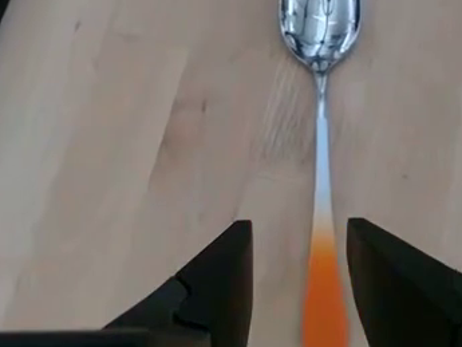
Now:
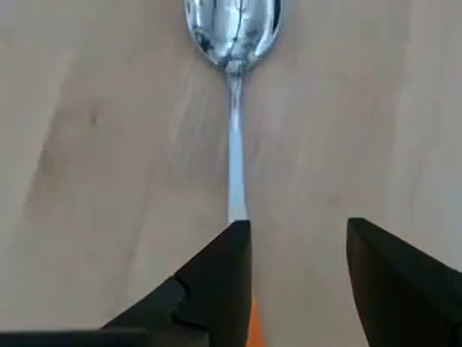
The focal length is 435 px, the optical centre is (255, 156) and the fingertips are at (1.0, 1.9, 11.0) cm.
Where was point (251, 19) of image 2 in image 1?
[335, 25]
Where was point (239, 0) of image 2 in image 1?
[325, 10]
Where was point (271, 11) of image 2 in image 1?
[352, 18]
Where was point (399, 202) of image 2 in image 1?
out of view
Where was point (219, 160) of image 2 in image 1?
[307, 144]
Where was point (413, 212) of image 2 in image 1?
out of view
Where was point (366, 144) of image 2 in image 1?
[433, 132]
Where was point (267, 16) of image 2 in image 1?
[349, 23]
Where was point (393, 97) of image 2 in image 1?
[459, 89]
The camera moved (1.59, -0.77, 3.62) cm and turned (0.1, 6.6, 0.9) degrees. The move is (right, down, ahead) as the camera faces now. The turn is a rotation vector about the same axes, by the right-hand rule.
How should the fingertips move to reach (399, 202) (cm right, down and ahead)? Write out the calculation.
Match in image 1: out of view, so can't triangulate
Depth ≈ 18.1 cm
Right of the camera = (x - centre x) * depth / focal length = (399 - 255) * 18.1 / 435 = 6.0 cm
Down from the camera = (y - centre y) * depth / focal length = (202 - 156) * 18.1 / 435 = 1.9 cm
Offset = (right, down, depth) - fingertips = (6.0, 1.9, 18.1) - (1.0, 1.9, 11.0) = (5.0, 0.0, 7.1) cm
Is that point where the fingertips would close? no
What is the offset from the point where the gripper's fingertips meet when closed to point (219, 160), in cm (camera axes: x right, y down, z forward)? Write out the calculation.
Match in image 1: (307, 144)
Lens distortion: small
With the camera's turn undone = (307, 144) rotated by (-0.1, -6.6, -0.9) degrees = (256, 144)
Shift in x = 256 - 219 = 37 px
Pixels from centre = 256 - 255 = 1 px
Depth = (focal length * move right - pixels from centre * move ahead) / shift = (435 * 1.59 - 1 * 3.62) / 37 = (691.65 - 3.62) / 37 = 688.03 / 37 = 18.6 cm
Right of the camera = (x - centre x) * depth / focal length = (219 - 255) * 18.6 / 435 = -1.5 cm
Down from the camera = (y - centre y) * depth / focal length = (160 - 156) * 18.6 / 435 = 0.2 cm
Offset = (right, down, depth) - fingertips = (-1.5, 0.2, 18.6) - (1.0, 1.9, 11.0) = (-2.5, -1.7, 7.6) cm
Is that point where the fingertips would close? no
